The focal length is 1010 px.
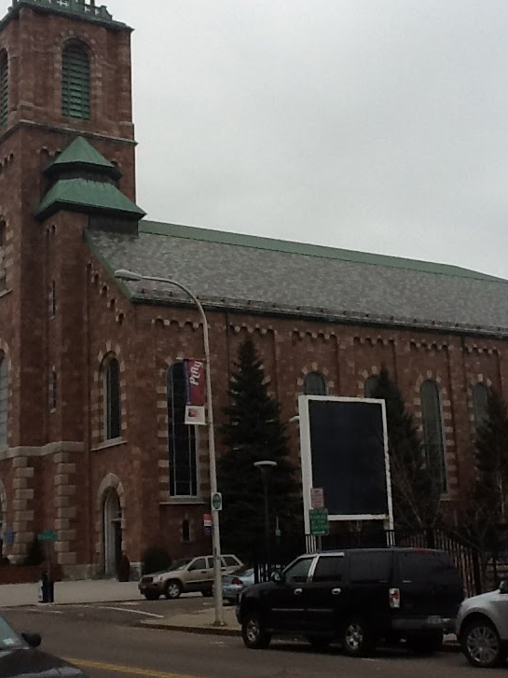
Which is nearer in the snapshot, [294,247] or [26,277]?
[26,277]

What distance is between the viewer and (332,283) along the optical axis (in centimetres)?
5793

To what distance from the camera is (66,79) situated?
183 feet

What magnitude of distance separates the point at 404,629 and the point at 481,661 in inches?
77.7

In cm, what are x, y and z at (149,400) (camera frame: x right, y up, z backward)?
(-467, -274, -4506)

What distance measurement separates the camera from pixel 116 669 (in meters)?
16.1

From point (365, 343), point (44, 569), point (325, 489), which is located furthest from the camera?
point (365, 343)

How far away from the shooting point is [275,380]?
50.2 meters

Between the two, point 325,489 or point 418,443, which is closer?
point 325,489

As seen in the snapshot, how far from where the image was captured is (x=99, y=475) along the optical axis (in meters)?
47.4

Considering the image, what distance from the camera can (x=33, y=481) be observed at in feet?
161

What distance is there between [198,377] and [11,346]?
25.6 meters

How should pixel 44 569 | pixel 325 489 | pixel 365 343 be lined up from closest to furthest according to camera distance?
pixel 325 489 → pixel 44 569 → pixel 365 343

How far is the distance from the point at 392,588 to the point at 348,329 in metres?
36.0

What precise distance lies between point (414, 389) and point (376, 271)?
1040cm

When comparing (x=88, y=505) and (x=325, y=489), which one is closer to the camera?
(x=325, y=489)

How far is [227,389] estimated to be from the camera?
157 feet

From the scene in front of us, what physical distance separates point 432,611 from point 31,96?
42.7m

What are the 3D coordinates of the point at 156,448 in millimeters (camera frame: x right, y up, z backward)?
(-4353, -4843, -44929)

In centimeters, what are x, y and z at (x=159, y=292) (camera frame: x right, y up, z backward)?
(-438, 217, -4675)

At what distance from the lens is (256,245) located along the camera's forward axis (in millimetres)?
59407

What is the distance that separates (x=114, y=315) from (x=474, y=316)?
23.7 m

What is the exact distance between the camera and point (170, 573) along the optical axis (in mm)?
36714
